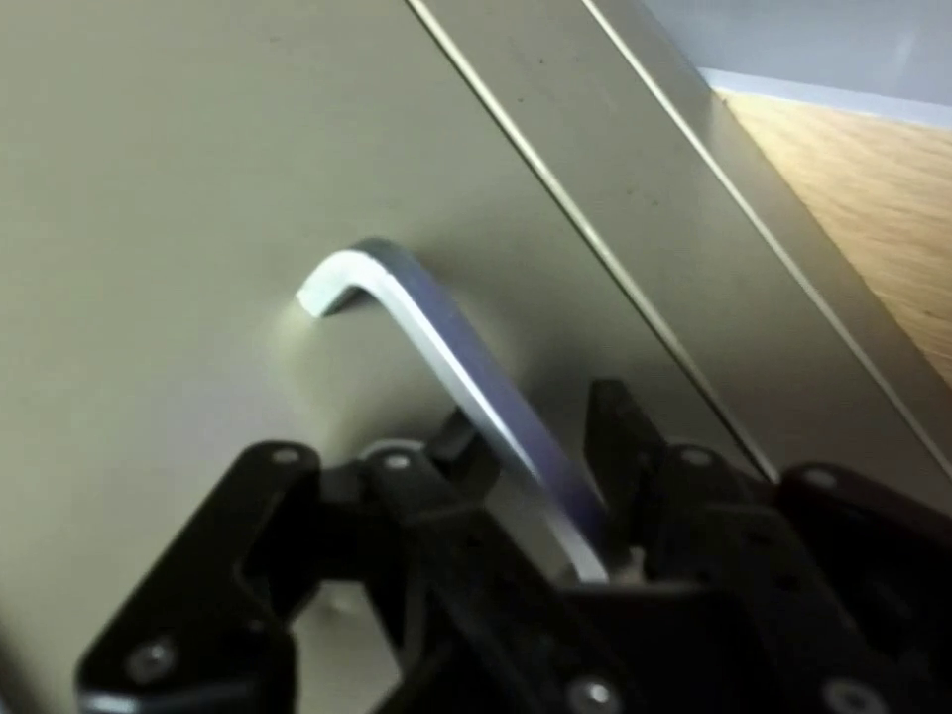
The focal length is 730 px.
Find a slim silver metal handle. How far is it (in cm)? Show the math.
Location: (377, 269)
Edges: (331, 255), (606, 524)
Size in the image = √((606 − 331)² + (524 − 255)²) = 385 px
Actual size ≈ 7.5 cm
Depth = focal length × actual size ÷ size in the image = 730 × 7.5 ÷ 385 = 14.2 cm
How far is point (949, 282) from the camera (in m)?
0.291
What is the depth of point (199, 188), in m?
0.166
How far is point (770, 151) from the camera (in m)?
0.316
